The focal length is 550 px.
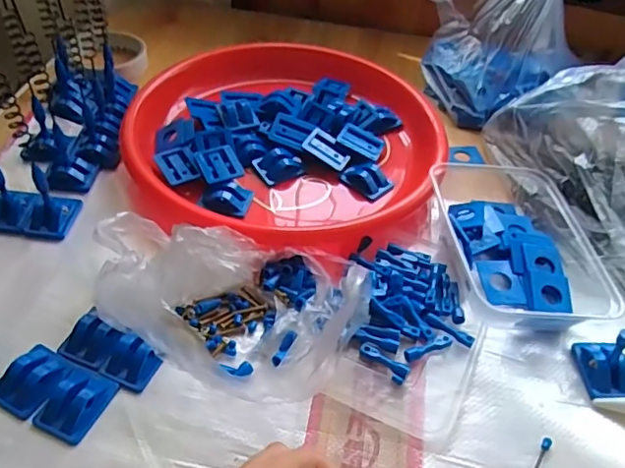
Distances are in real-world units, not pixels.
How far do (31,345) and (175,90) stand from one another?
11.96 inches

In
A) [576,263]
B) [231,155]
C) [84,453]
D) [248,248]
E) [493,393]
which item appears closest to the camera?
[84,453]

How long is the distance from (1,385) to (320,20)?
0.625 metres

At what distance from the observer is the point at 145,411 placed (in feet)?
1.155

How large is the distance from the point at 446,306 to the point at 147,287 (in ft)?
0.727

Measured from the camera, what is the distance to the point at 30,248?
17.67 inches

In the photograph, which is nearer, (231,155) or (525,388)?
(525,388)

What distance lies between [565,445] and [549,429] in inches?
0.51

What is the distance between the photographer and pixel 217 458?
13.23 inches

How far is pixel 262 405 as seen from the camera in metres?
0.361

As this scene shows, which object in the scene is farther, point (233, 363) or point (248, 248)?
point (248, 248)

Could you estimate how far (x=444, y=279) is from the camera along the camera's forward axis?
43.9cm

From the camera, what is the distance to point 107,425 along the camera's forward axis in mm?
345

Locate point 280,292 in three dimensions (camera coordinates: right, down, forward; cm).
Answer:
(-2.4, 4.4, 41.3)

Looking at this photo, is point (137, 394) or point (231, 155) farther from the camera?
point (231, 155)

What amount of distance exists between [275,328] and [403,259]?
5.01 inches

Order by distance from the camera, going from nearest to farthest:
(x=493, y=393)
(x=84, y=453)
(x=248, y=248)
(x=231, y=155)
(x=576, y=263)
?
(x=84, y=453)
(x=493, y=393)
(x=248, y=248)
(x=576, y=263)
(x=231, y=155)

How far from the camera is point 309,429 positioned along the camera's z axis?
1.160ft

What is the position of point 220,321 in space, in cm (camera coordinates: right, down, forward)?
(-6.7, 6.4, 40.1)

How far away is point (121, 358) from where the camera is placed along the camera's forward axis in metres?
0.367

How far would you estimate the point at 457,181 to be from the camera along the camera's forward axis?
57.3cm

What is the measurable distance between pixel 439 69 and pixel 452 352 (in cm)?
35.9

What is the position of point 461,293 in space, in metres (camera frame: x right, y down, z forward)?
(0.117, 0.047, 0.435)
